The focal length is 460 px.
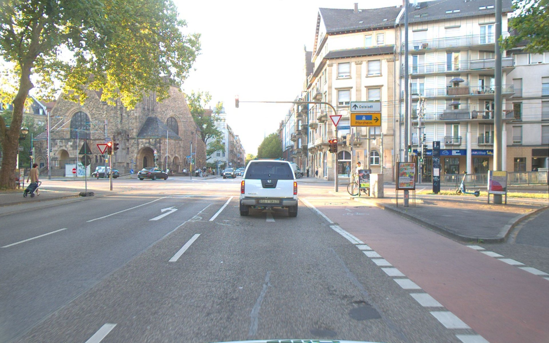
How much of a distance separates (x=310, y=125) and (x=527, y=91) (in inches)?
1208

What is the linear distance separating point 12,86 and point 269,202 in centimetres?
2814

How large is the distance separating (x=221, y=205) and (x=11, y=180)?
1681 cm

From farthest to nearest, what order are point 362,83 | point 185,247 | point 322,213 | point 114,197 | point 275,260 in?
point 362,83, point 114,197, point 322,213, point 185,247, point 275,260

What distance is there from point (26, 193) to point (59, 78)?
9986 mm

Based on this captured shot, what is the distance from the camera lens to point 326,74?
211ft

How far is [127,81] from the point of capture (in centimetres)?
3191

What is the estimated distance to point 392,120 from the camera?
57.7 m

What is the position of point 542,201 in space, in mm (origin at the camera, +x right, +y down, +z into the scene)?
(11852, 1393, 20735)

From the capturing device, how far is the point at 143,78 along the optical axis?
3245 cm

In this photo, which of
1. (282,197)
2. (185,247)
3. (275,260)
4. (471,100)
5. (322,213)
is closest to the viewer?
(275,260)

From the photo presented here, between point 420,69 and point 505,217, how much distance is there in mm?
46398

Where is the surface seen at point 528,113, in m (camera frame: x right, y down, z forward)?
(30.18, -6.42, 55.92)

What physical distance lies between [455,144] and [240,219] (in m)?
47.4

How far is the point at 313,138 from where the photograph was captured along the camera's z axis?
75.8 meters

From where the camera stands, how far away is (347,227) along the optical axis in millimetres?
12294

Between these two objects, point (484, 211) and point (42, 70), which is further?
point (42, 70)

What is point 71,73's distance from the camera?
33.3 m

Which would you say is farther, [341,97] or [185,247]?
[341,97]

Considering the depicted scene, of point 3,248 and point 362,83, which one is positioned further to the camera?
point 362,83

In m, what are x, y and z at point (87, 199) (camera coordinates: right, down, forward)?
(-10.08, 1.53, 24.29)

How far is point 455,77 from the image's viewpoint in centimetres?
5548

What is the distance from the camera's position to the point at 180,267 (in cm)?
710
